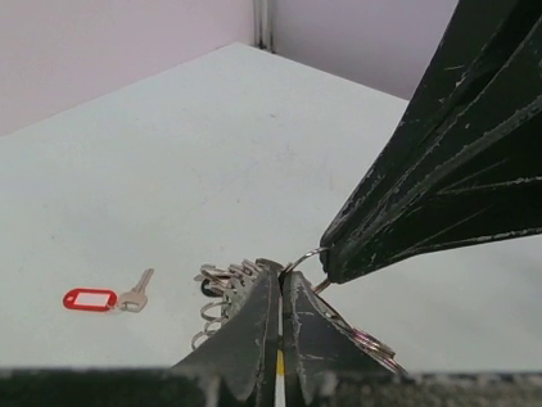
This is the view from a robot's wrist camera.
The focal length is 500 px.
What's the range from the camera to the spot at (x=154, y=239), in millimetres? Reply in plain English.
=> From the lens, the spot at (x=154, y=239) is about 515 millimetres away.
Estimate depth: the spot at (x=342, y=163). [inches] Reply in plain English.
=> Seen from the camera, the spot at (x=342, y=163) lies at a depth of 24.5 inches.
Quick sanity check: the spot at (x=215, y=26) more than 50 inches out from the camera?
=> No.
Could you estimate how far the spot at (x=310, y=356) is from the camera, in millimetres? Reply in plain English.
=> The spot at (x=310, y=356) appears at a camera distance of 85 millimetres.
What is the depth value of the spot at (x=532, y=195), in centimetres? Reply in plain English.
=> The spot at (x=532, y=195) is at a depth of 16.1 centimetres.
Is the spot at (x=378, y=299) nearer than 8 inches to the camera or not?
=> No.
